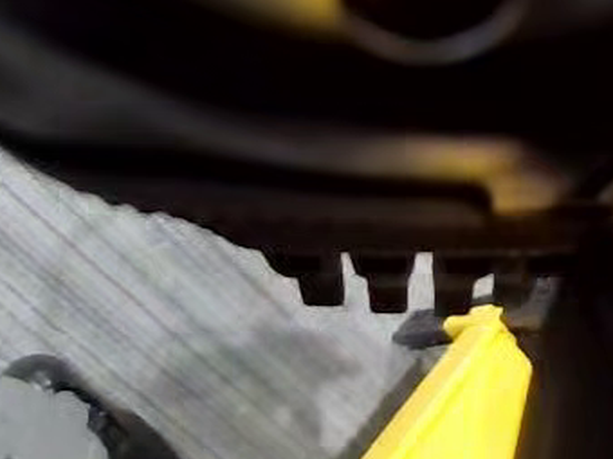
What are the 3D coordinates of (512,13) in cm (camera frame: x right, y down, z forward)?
(1.6, -1.6, 4.2)

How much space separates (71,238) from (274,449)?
0.297 meters

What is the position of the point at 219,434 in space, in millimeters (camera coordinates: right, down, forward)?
(-96, 223, 593)

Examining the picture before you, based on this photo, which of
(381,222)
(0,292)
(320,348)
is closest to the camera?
(381,222)

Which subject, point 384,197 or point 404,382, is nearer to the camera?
point 384,197

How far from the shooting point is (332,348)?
0.657m

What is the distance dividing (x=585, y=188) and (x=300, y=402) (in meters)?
0.613

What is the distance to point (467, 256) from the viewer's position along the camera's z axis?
0.084 meters

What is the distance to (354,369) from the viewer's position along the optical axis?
658mm

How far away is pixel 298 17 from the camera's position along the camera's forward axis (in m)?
0.047

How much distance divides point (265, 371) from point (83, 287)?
195 mm

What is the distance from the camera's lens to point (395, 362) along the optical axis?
26.74 inches

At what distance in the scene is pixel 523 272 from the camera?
0.088 m

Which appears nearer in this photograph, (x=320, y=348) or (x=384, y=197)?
(x=384, y=197)

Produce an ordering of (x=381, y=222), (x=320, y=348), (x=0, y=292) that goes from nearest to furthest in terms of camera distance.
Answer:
(x=381, y=222)
(x=0, y=292)
(x=320, y=348)

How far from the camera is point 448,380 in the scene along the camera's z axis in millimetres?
476

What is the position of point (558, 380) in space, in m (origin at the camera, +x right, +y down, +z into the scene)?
(0.028, 0.017, 0.056)

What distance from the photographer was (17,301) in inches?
22.48

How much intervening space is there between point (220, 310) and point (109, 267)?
11.2cm

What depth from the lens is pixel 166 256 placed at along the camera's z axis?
2.028 feet

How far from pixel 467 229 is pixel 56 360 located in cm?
57.3

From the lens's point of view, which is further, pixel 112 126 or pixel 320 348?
pixel 320 348
